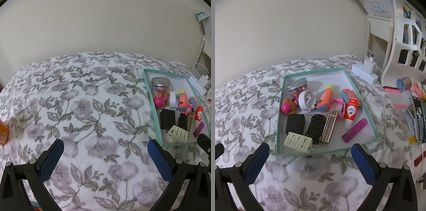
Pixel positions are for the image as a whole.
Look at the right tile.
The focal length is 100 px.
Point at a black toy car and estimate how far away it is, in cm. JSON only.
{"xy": [316, 128], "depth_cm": 22.4}
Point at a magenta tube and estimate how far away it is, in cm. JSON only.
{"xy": [355, 130], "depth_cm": 21.9}
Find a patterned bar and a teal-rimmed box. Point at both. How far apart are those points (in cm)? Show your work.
Patterned bar: pixel (329, 126), depth ≈ 22.1 cm
Teal-rimmed box: pixel (368, 112), depth ≈ 22.4 cm
Offset in the image plane ≈ 11.0 cm
Depth offset = 22.4 − 22.1 = 0.3 cm
Total distance = √(offset in the image plane² + depth offset²) = √(11.0² + 0.3²) = 11.0 cm
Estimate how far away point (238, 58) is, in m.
0.44
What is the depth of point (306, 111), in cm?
27.2
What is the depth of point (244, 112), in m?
0.32
